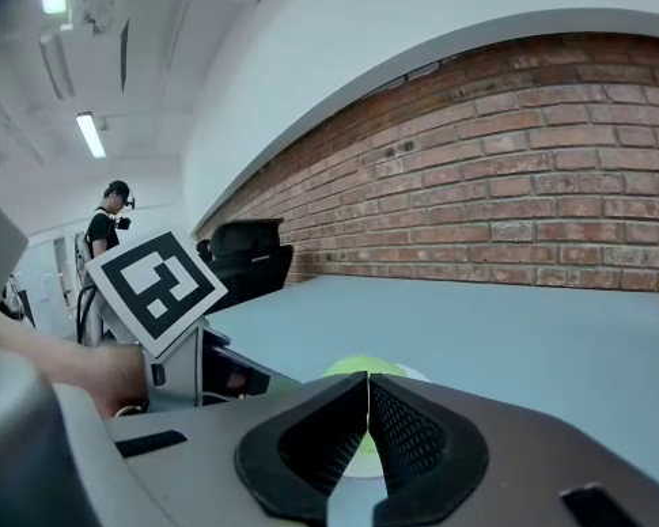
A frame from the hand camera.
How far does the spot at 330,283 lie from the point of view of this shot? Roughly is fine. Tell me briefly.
Roughly 79 centimetres.
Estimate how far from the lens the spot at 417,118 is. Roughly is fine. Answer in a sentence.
Its depth is about 51 centimetres.
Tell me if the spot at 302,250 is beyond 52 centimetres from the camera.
Yes
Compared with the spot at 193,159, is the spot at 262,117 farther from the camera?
No
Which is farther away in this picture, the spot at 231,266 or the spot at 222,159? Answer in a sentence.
The farther one is the spot at 222,159.
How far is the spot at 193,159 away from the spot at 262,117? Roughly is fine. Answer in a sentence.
I get 220 centimetres.
